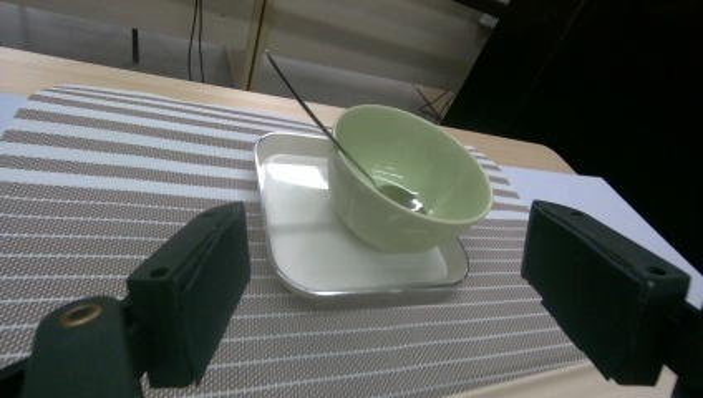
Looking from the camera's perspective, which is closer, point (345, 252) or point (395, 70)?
point (345, 252)

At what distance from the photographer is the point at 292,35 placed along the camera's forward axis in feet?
4.459

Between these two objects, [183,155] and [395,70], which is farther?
[395,70]

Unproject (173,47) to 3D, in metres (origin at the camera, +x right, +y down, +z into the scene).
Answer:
(-0.812, -0.690, 1.625)

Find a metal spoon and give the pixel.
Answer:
(302, 103)

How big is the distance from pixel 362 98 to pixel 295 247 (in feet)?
5.450

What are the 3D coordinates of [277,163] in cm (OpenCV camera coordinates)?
(-6.0, -2.9, 29.3)

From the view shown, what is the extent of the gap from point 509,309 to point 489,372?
0.206ft

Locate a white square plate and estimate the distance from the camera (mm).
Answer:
(300, 224), 256 mm

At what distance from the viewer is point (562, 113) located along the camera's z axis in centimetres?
130.4

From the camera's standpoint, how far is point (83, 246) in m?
0.193

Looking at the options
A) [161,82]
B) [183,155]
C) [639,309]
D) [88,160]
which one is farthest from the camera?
[161,82]

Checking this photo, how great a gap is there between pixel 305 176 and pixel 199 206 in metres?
0.087

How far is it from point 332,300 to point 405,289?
0.159 feet

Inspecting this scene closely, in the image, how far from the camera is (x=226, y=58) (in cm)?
158.5

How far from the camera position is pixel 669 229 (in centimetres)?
103.3

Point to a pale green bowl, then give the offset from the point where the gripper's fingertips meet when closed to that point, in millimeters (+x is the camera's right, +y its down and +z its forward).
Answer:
(407, 176), offset (37, -26, 190)

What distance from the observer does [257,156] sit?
0.279 meters

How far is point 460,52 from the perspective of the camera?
1.665 m

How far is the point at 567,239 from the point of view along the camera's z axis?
0.268 feet
